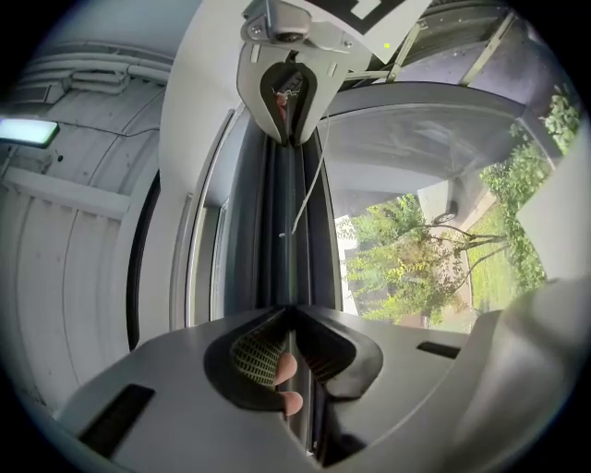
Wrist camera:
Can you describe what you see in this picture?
I see a fisheye view past grey gripper parts towards a dark strip beside a window, with green trees outside, a white panelled surface on the left and fingertips showing through an opening in the gripper.
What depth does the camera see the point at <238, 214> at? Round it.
0.13 metres
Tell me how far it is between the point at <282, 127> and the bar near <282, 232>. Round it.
0.11 metres
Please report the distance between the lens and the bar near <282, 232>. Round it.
0.13 metres
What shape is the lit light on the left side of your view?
It looks like a long rectangle.
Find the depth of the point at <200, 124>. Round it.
0.31 metres
